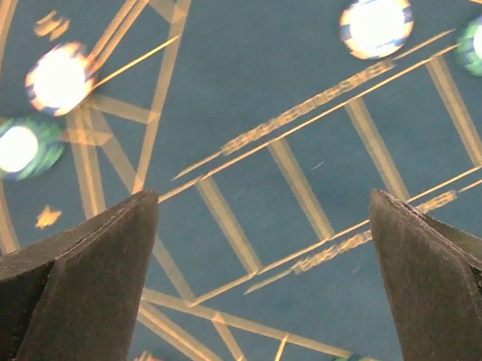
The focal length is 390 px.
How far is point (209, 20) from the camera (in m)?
0.28
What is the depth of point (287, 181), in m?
0.29
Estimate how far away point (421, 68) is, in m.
0.28
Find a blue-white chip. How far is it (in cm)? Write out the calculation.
Pixel: (376, 19)
Edges: (341, 36), (411, 13)
Size in pixels = √((411 - 341)² + (36 - 13)²) = 74 px
Real size ≈ 5.0 cm
Depth = focal length × real size / size in pixels = 390 × 5.0 / 74 = 26.4 cm
